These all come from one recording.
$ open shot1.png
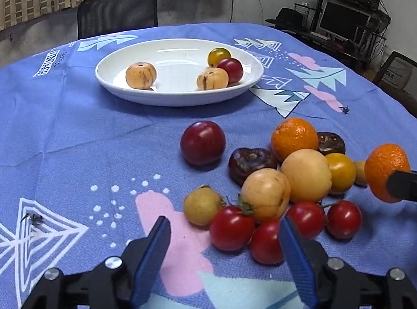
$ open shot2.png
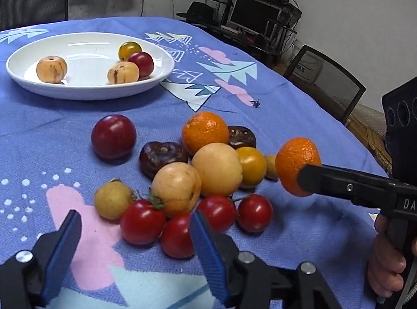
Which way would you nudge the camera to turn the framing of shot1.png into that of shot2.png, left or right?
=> right
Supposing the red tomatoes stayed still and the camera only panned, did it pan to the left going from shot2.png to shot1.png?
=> yes
